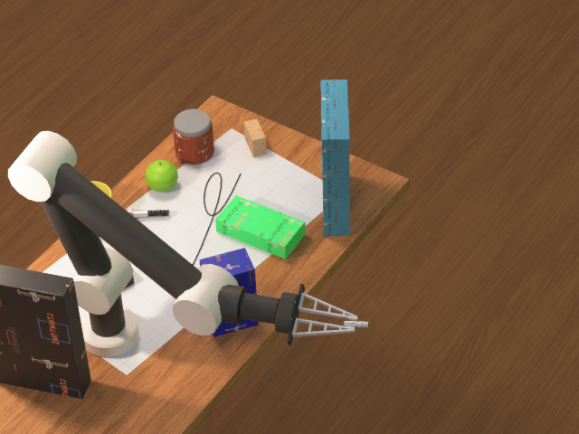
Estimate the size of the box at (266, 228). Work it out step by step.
Physical size: about 18.2 cm
Edge pixels: (222, 211), (299, 242)
Size in the image = sqrt((299 - 222)^2 + (242 - 211)^2) = 83 px
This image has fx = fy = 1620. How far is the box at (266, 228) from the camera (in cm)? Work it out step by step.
Distance = focal length * physical size / size in the image = 1620 * 18.2 / 83 = 355.2 cm
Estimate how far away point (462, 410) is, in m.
4.210
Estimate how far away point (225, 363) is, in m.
3.255
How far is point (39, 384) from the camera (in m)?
3.201
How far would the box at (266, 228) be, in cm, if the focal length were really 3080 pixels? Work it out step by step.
Distance = focal length * physical size / size in the image = 3080 * 18.2 / 83 = 675.4 cm
